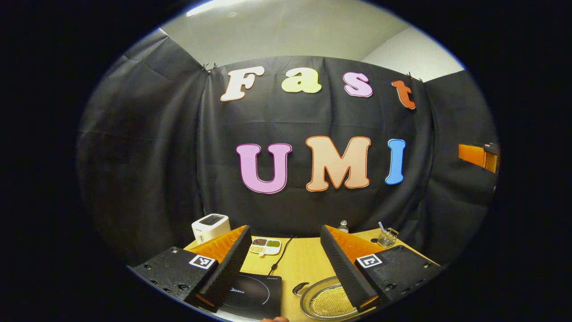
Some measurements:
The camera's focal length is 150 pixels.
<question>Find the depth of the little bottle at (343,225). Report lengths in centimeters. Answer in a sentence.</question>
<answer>Along the camera's viewing axis, the little bottle at (343,225) is 56.1 cm out.</answer>
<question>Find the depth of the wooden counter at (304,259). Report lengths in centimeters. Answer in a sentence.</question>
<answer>Along the camera's viewing axis, the wooden counter at (304,259) is 49.3 cm out.</answer>
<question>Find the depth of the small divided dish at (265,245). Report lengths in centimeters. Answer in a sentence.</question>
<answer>Along the camera's viewing axis, the small divided dish at (265,245) is 60.1 cm out.</answer>
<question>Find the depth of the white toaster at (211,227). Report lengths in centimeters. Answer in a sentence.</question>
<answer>Along the camera's viewing axis, the white toaster at (211,227) is 51.9 cm out.</answer>
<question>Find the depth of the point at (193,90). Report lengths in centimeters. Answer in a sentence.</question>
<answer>Along the camera's viewing axis, the point at (193,90) is 70.5 cm out.</answer>
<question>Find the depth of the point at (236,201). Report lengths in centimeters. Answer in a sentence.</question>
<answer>Along the camera's viewing axis, the point at (236,201) is 76.4 cm out.</answer>
